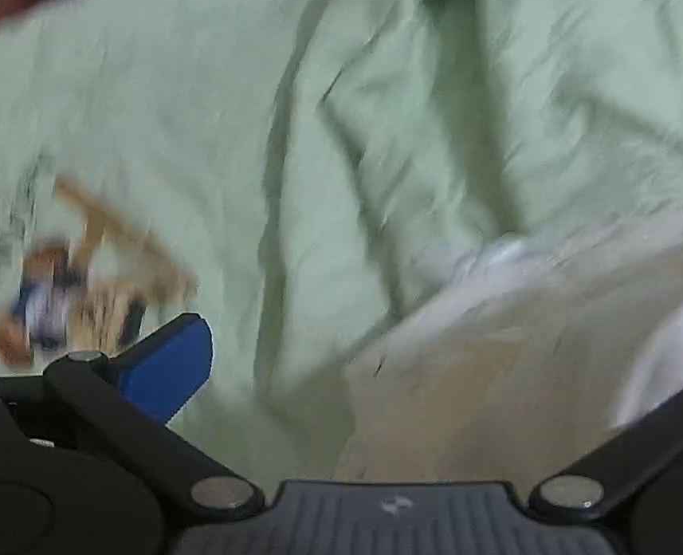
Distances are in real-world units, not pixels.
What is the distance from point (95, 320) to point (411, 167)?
214mm

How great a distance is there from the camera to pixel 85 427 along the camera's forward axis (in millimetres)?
80

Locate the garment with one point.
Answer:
[508,391]

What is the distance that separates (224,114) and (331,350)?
20.3 centimetres

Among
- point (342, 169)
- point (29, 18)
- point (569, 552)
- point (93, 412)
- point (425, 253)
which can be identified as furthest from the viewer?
point (29, 18)

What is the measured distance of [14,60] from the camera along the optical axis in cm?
42.9

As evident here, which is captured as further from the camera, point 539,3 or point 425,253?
point 539,3

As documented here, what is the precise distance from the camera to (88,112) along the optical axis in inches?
16.85

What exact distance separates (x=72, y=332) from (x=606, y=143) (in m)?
0.35

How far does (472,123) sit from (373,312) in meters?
0.17

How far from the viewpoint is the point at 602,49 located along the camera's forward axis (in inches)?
15.52

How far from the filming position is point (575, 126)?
0.35 m

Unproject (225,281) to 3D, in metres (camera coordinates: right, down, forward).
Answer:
(-0.069, 0.004, 0.350)

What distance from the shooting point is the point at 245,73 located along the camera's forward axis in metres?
0.43

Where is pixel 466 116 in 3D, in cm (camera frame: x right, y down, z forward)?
(8.9, -11.4, 40.7)

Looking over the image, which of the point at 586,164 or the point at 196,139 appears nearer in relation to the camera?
the point at 586,164

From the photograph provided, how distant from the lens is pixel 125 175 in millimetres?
388

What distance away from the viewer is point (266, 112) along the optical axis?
0.41m
